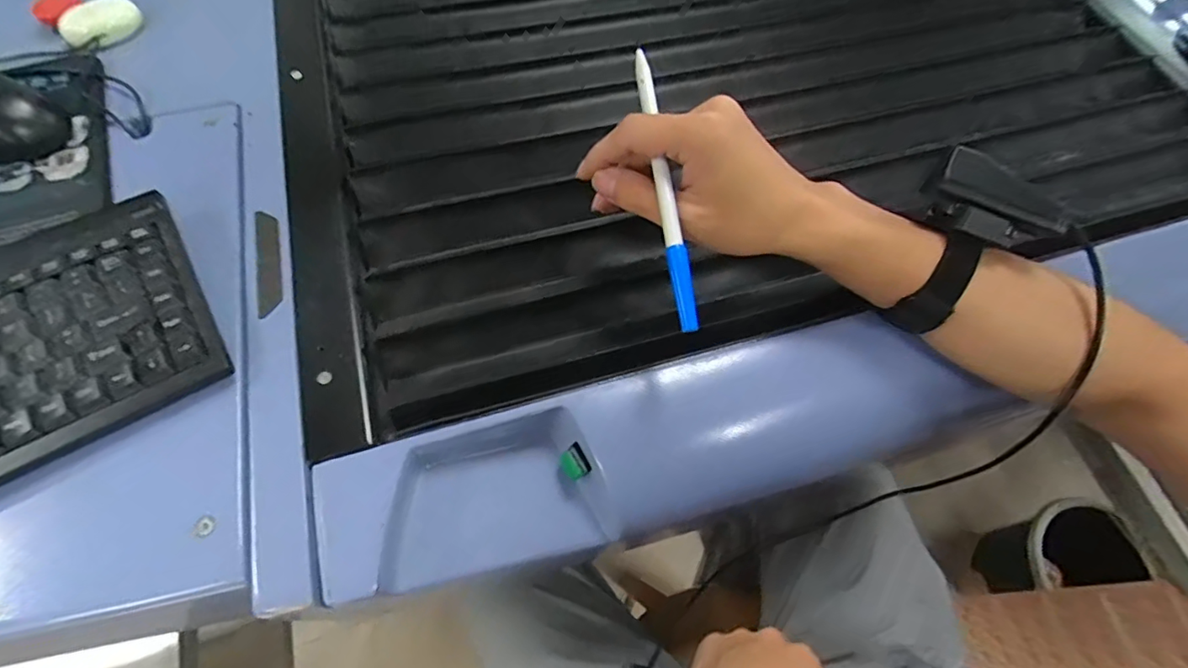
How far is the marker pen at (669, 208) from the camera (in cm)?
30.2
